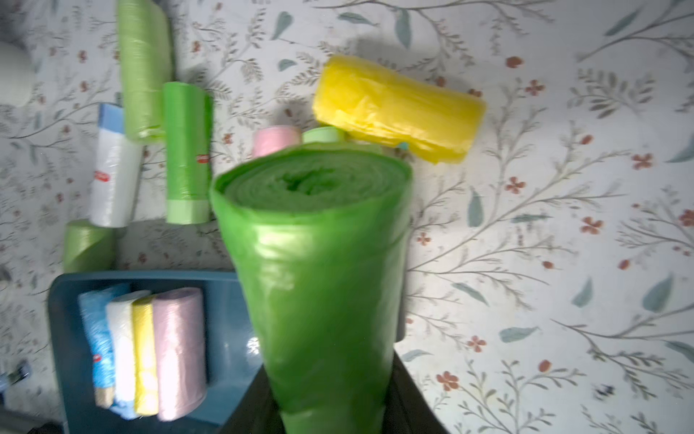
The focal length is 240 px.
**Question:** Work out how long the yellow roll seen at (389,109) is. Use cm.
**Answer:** 13.0 cm

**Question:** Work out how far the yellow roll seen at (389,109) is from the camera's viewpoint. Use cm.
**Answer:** 19.4 cm

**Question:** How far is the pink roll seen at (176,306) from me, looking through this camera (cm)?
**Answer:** 27.8 cm

